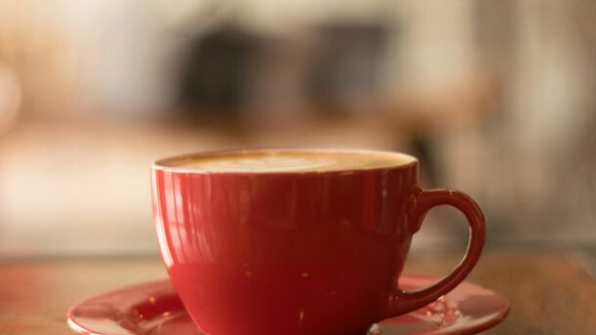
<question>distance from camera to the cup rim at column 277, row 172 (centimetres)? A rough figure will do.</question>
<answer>56</answer>
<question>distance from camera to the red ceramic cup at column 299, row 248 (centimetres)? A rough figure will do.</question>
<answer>57</answer>
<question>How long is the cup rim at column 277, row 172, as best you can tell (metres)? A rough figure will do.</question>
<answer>0.10</answer>
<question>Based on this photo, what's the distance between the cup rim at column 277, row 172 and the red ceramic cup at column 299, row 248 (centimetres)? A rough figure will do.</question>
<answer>3</answer>
